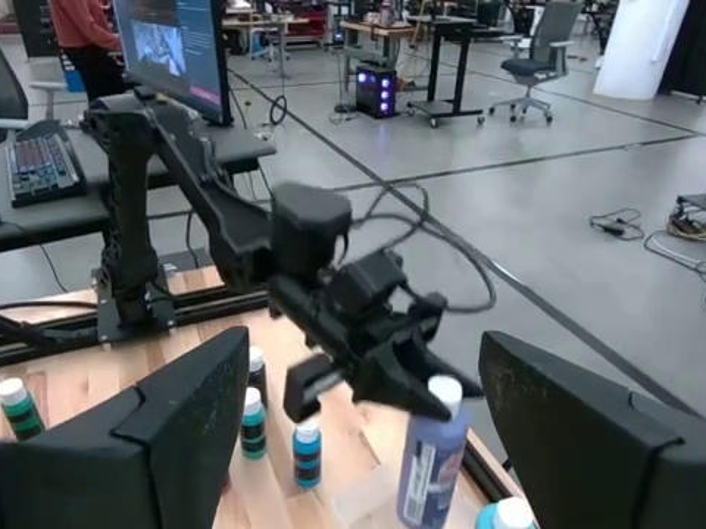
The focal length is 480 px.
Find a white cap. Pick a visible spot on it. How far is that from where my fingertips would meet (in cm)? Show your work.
Where the fingertips would meet: at (368, 348), depth ≈ 10.9 cm
White cap: at (444, 387), depth ≈ 39.1 cm
Forward = object depth - fingertip depth = 39.1 - 10.9 = 28.2 cm
Right of the fingertips ≈ 9.0 cm
Down from the fingertips ≈ 8.0 cm
Total distance = √(forward² + right² + down²) = √(28.2² + 9.0² + 8.0²) = 30.7 cm
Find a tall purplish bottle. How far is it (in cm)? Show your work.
Position in the image: (434, 447)
Edges: (405, 447), (461, 458)
Size in the image = √((461 - 405)² + (458 - 447)²) = 57 px
True size ≈ 4.9 cm
Depth = focal length × true size / size in the image = 480 × 4.9 / 57 = 41.3 cm
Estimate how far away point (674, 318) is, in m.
2.317
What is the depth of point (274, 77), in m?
6.414
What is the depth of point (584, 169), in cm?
395.8
